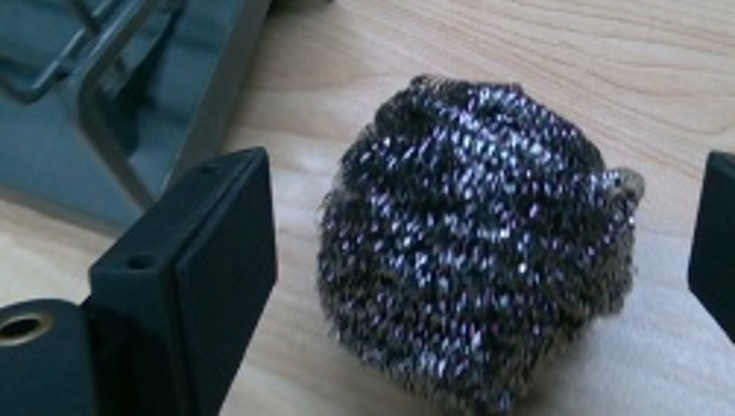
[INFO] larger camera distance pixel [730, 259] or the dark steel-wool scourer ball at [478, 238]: The dark steel-wool scourer ball at [478, 238]
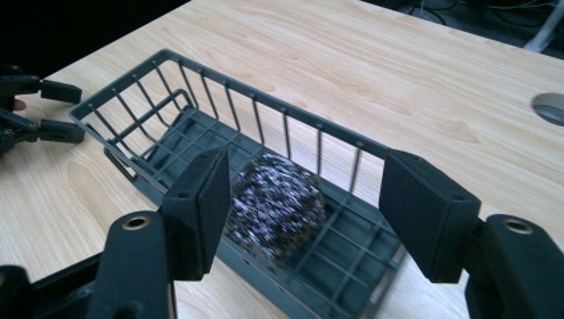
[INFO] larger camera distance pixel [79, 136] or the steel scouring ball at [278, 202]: Pixel [79, 136]
